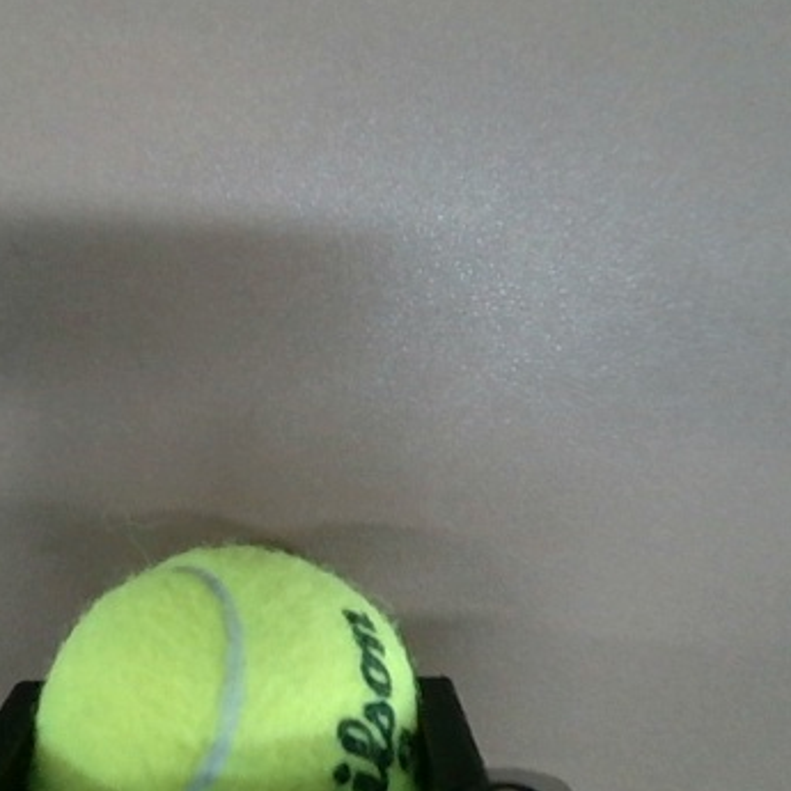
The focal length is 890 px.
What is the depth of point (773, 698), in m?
0.181
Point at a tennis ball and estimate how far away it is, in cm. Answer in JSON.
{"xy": [228, 709], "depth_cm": 12.7}
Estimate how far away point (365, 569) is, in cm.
17.6
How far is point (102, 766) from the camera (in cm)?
12.7
